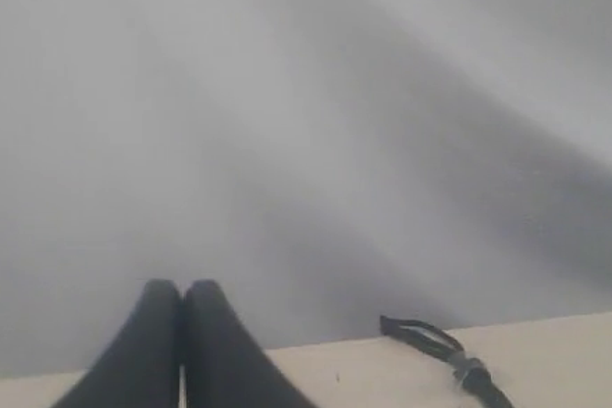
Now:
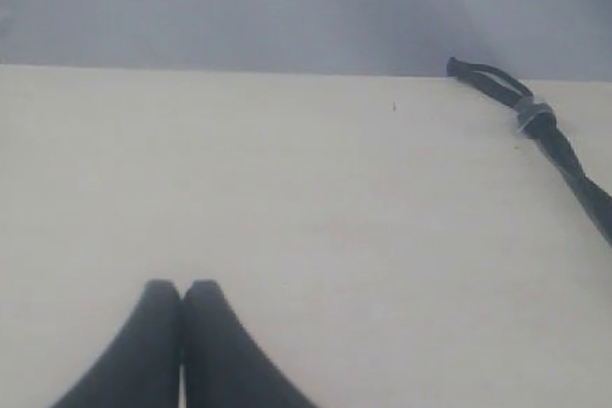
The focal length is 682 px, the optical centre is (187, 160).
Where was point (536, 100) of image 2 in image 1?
[468, 355]
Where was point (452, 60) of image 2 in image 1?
[383, 318]
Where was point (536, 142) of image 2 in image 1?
[477, 399]
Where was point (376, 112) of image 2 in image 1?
[320, 385]
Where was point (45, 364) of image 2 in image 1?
out of view
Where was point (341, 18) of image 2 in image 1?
[274, 289]
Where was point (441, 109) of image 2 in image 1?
[382, 373]
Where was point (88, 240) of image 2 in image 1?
out of view
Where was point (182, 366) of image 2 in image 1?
on the gripper
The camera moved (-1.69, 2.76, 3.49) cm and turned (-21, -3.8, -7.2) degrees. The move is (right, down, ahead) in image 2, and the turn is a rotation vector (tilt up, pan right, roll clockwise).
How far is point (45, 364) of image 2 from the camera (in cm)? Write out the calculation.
Match in image 1: out of view, so can't triangulate
Estimated depth: about 34.5 cm
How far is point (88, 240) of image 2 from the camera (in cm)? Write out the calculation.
Match in image 1: out of view, so can't triangulate
Estimated depth: about 43.5 cm
